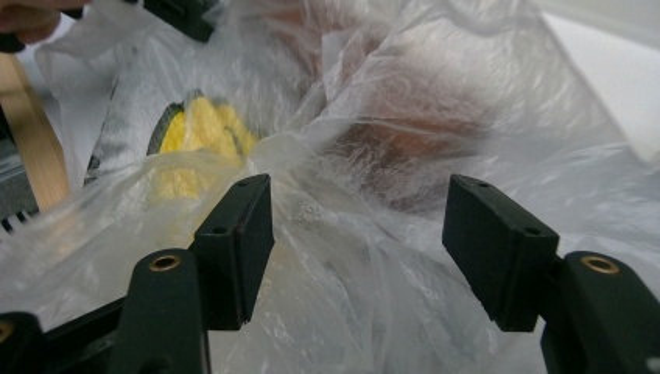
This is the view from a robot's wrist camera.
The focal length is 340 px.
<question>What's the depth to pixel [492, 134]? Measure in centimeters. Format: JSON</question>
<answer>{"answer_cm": 21.5}</answer>
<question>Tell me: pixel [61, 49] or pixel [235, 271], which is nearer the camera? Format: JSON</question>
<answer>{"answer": "pixel [235, 271]"}</answer>
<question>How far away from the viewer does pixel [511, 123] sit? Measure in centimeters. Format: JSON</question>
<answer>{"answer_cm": 21.9}</answer>
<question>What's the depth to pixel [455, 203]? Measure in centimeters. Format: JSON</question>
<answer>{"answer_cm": 10.5}</answer>
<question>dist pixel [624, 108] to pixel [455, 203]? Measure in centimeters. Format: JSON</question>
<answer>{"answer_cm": 20.4}</answer>
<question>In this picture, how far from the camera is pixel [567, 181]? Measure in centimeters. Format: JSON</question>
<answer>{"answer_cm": 18.8}</answer>
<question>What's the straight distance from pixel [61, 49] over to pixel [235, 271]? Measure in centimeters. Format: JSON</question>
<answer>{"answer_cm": 28.4}</answer>
